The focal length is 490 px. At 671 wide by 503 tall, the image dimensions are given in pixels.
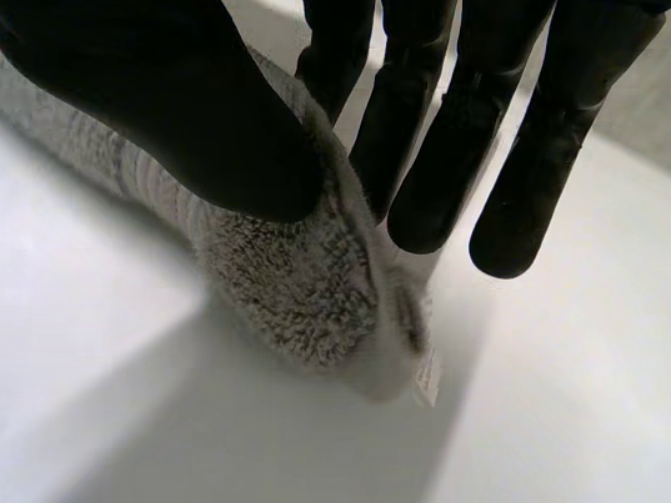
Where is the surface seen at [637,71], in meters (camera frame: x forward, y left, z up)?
(0.591, -0.369, 0.219)

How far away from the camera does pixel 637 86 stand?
0.598 meters

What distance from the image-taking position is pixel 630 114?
0.613m

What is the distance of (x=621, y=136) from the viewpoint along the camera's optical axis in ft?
2.056

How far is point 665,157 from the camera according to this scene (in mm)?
615

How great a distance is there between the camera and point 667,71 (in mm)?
579

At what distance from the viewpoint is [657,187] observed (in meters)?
0.586

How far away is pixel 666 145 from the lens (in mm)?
608

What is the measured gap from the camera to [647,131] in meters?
0.612

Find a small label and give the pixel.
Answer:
(426, 387)
